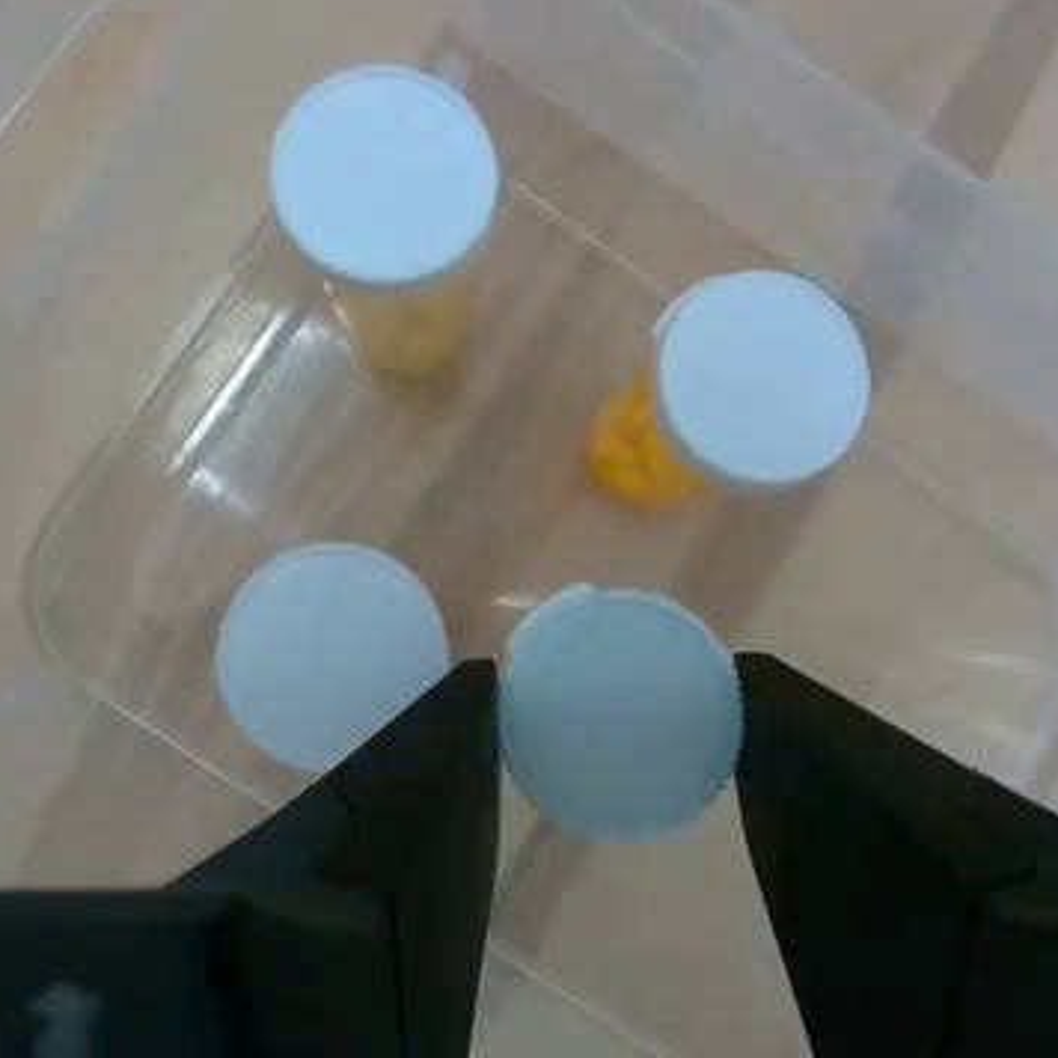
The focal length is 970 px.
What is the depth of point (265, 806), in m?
0.173
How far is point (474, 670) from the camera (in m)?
0.102
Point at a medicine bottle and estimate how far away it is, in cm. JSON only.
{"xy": [619, 711], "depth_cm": 9.8}
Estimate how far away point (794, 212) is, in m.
0.184
